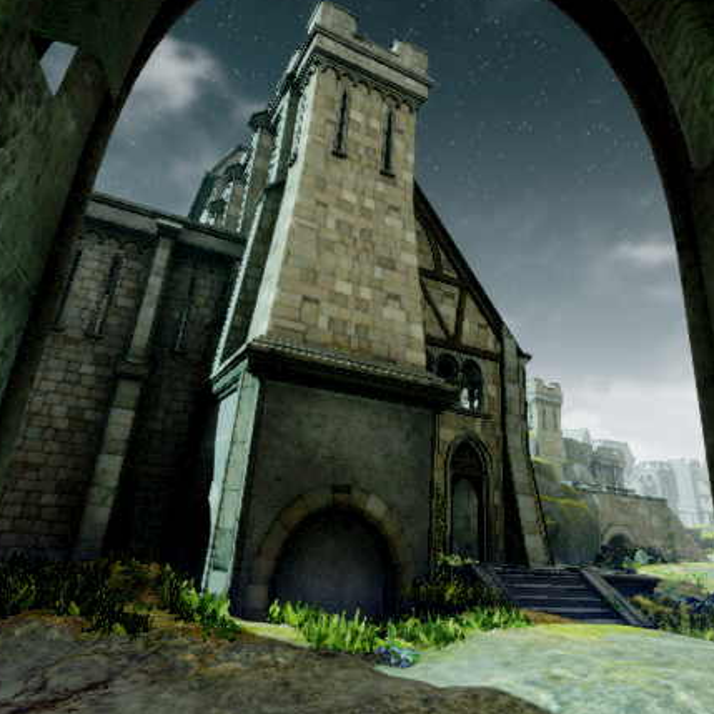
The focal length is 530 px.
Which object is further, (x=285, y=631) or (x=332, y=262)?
(x=332, y=262)

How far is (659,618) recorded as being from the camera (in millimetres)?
14696

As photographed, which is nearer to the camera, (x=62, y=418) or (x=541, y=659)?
(x=541, y=659)

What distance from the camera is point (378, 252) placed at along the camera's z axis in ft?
47.0

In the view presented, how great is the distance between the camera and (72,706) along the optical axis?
6.12 metres

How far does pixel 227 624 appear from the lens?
841 cm

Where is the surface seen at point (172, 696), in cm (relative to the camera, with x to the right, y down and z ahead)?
(-205, 374, 656)

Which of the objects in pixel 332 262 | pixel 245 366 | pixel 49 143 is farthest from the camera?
pixel 332 262

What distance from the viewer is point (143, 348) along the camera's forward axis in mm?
14963

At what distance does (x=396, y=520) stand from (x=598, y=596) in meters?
7.02

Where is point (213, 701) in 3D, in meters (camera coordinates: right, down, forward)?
(-1.58, 3.78, 6.53)

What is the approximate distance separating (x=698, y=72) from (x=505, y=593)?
46.6ft

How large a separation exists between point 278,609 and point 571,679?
469cm

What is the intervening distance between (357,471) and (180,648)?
4953mm

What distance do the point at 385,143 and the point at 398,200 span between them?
1.94 meters

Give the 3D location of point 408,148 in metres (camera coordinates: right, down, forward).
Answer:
(1.64, -6.60, 16.01)

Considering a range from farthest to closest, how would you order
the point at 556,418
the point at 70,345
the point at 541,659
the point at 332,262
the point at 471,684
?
the point at 556,418 > the point at 70,345 > the point at 332,262 > the point at 541,659 > the point at 471,684

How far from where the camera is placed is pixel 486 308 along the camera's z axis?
18768 mm

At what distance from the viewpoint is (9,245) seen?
3.31 ft

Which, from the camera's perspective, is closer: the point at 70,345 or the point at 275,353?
the point at 275,353

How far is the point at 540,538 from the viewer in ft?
53.9

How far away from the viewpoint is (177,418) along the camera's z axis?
15321 mm

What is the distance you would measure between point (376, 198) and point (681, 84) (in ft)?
47.0
